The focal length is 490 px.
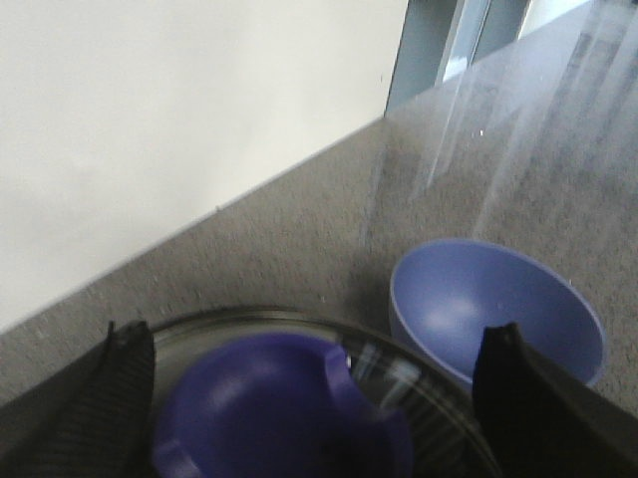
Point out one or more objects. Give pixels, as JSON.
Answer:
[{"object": "glass lid", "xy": [410, 382]}]

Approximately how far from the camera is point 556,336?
38.6 cm

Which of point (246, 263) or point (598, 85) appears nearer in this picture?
point (246, 263)

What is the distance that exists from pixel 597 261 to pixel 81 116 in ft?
1.64

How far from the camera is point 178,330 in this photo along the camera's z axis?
0.21 meters

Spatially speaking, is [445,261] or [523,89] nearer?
[445,261]

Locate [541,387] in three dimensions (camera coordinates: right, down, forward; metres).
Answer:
(0.039, 0.029, 0.087)

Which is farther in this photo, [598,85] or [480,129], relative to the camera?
[598,85]

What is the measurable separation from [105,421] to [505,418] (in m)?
0.07

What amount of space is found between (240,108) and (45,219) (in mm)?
202

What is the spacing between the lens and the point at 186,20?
38.1cm

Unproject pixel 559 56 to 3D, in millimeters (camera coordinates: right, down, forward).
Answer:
(546, -371, 1130)

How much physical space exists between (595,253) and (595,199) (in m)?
0.13

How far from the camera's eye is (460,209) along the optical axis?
0.57m

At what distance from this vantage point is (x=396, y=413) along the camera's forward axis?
13.2 centimetres

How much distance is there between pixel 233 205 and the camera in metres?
0.52

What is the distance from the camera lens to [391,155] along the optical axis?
0.65 metres

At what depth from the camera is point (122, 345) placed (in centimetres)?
9.8
